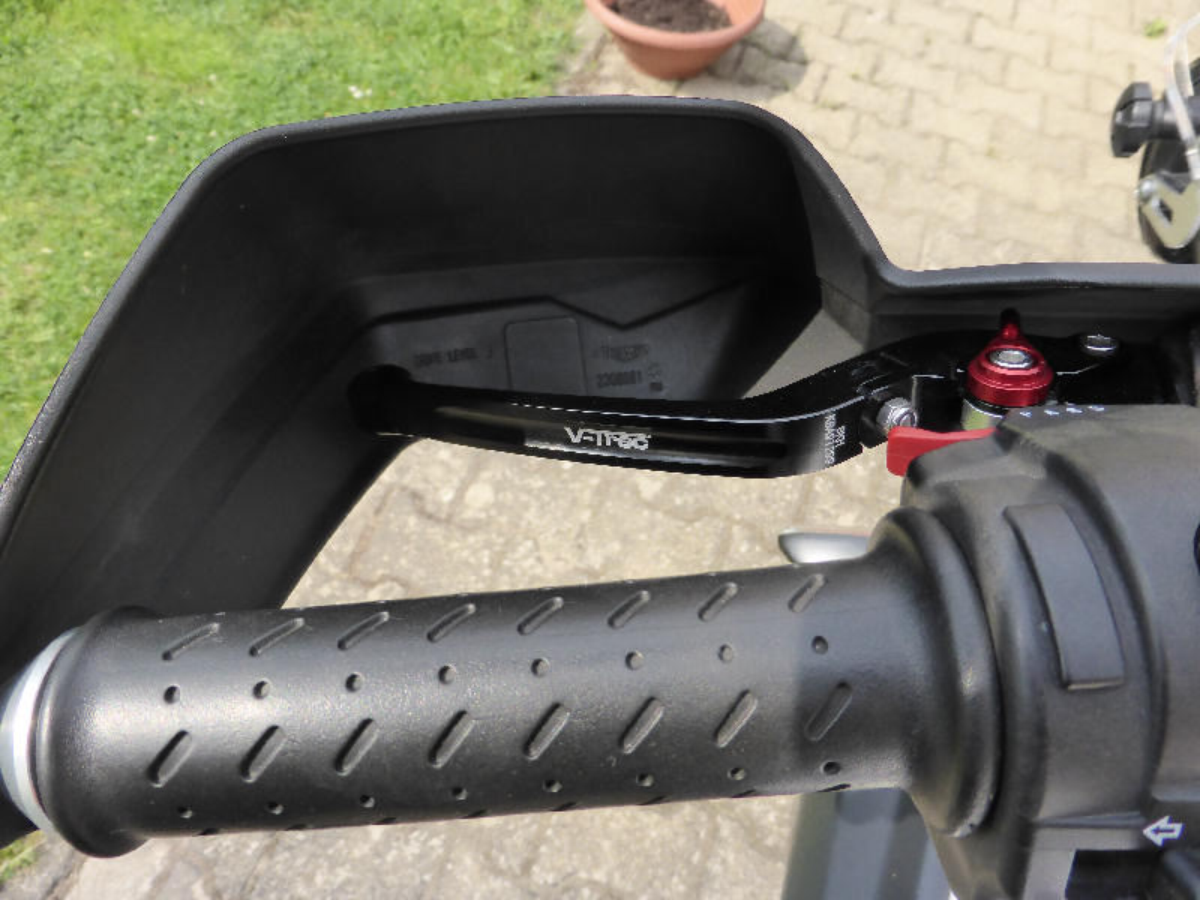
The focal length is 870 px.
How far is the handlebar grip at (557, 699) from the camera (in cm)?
13.5
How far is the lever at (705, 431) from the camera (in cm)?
20.1
